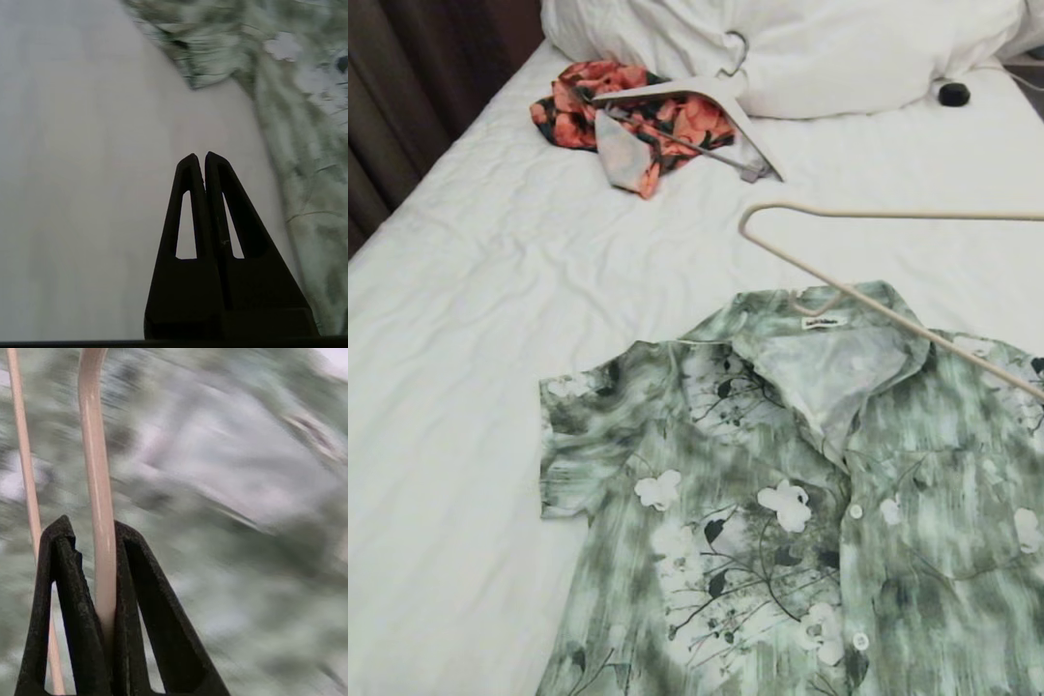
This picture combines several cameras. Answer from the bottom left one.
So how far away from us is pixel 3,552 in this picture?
~368 mm
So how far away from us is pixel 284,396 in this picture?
~462 mm
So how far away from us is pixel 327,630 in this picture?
~364 mm
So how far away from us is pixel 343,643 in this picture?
~358 mm
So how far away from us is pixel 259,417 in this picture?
~455 mm
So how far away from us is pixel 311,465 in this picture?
~434 mm
